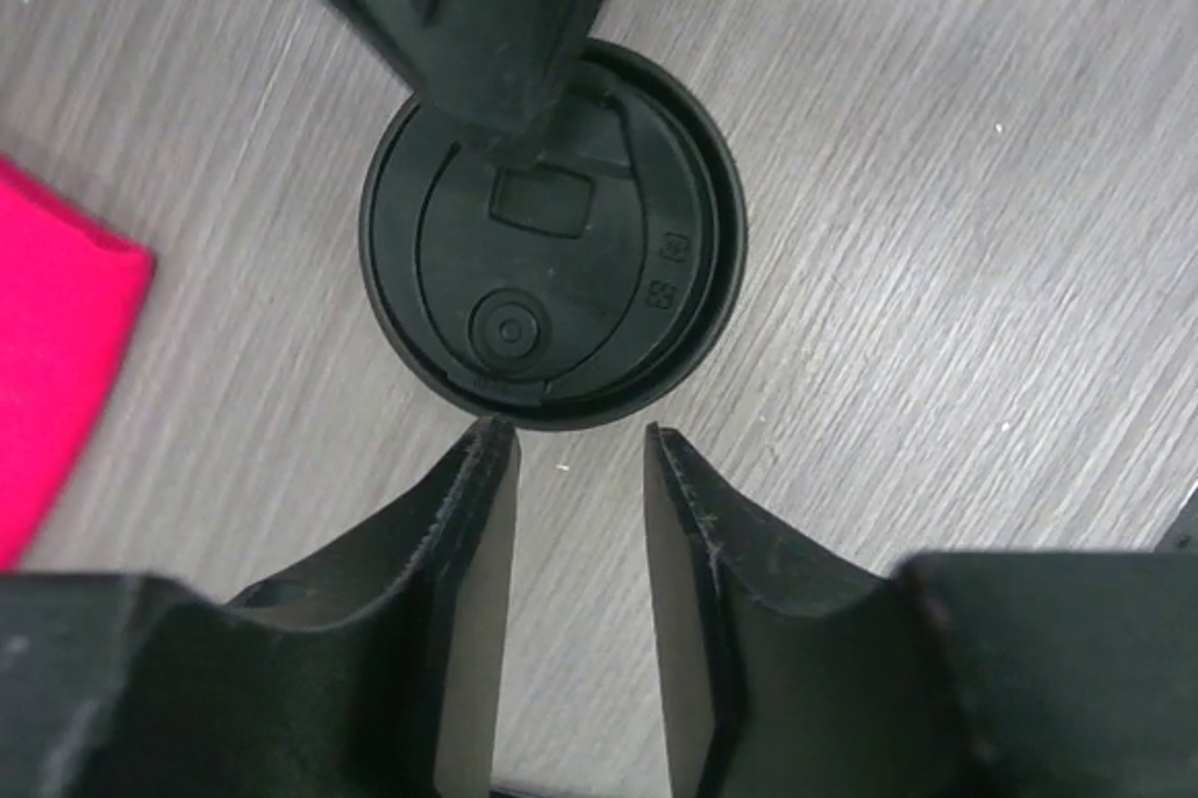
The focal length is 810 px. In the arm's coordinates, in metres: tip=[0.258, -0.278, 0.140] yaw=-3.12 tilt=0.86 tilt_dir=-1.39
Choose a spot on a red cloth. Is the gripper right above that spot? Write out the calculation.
Red cloth: at (38, 287)
Spot straight below the gripper: (601, 423)
Gap right in the picture: about -0.212 m
Gap up in the picture: about 0.034 m
Picture right, in the arm's axes = (cos(yaw), sin(yaw)) = (cos(-3.12), sin(-3.12)) = (-1.000, -0.022)
Picture up, in the arm's axes = (-sin(yaw), cos(yaw)) = (0.022, -1.000)
Move = gap right * picture right + gap up * picture up = -0.212 * (-1.000, -0.022) + 0.034 * (0.022, -1.000) = (0.213, -0.029) m
Target = tip + move = (0.258, -0.278) + (0.213, -0.029) = (0.471, -0.307) m
Distance to move = sqrt(0.213^2 + (-0.029)^2) = 0.215 m
Lined up (within 0.02 m)? 0.215 >= 0.02, so no
